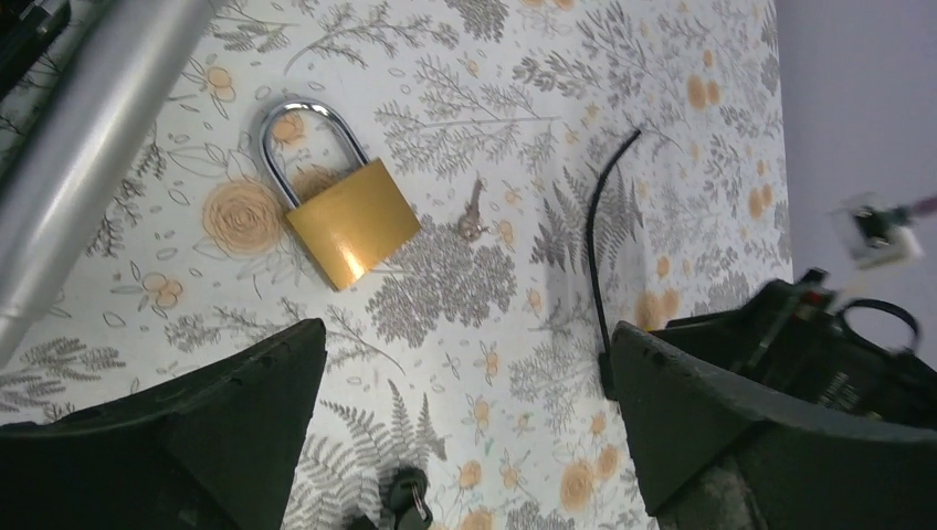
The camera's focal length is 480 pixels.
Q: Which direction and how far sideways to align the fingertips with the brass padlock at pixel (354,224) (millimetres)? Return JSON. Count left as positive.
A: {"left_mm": 62}
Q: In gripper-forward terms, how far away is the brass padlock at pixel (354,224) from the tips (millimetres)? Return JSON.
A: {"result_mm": 106}
